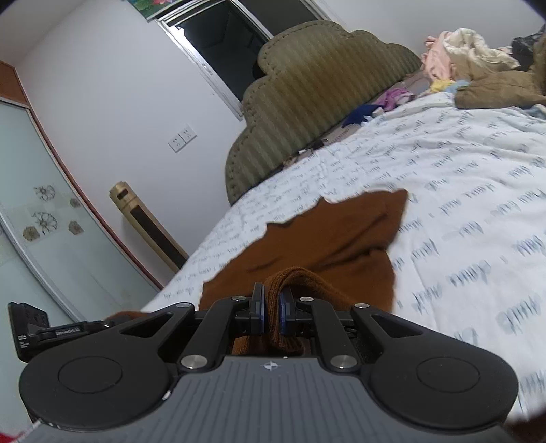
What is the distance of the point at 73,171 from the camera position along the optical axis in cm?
127.7

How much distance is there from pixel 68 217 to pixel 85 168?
42.2 cm

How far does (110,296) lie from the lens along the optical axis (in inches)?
40.46

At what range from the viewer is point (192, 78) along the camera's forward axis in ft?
4.54

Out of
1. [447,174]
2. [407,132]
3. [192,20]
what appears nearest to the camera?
[447,174]

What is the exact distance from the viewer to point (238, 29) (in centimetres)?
147.9

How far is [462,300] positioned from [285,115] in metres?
1.55

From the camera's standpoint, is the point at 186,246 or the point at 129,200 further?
the point at 186,246

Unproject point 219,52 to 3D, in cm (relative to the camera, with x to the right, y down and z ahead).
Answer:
(-35.6, -124.7, 146.6)

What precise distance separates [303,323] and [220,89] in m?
1.69

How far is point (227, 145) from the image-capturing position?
1520mm

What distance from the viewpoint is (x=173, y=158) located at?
1.46 m

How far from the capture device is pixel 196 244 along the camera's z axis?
5.211 feet

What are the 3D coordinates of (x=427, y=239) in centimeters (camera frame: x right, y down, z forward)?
(20.2, 1.5, 28.0)

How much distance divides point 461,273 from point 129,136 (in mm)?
1699

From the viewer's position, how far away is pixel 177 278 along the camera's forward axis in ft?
2.48

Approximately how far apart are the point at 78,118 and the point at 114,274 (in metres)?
1.08

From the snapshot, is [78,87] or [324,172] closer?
[324,172]

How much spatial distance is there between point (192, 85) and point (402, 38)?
1912 millimetres

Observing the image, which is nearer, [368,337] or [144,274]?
[368,337]

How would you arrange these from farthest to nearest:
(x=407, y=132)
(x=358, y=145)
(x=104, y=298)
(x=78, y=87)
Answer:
(x=78, y=87) > (x=104, y=298) > (x=358, y=145) > (x=407, y=132)

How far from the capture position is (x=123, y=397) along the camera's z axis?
0.04m

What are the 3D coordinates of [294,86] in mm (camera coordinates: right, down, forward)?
(160, -936, 1483)
